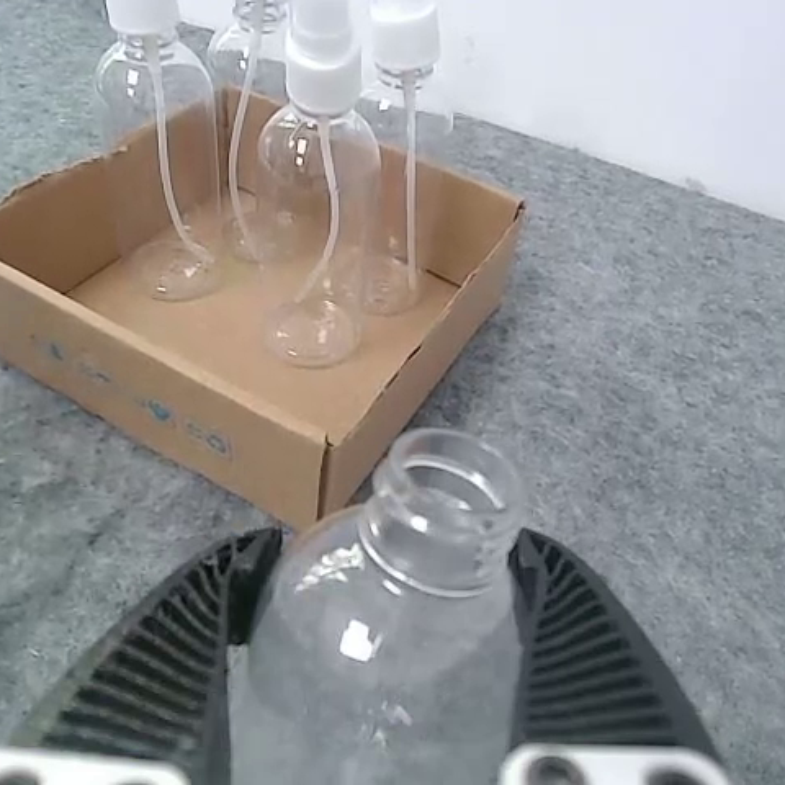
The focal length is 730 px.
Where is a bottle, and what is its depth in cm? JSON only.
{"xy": [157, 113], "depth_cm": 26.3}
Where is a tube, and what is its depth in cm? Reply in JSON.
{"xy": [326, 123], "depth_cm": 23.0}
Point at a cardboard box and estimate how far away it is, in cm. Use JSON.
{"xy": [180, 375], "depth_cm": 21.8}
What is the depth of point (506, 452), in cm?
28.2
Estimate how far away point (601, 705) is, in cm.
8.5
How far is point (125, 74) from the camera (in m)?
0.256
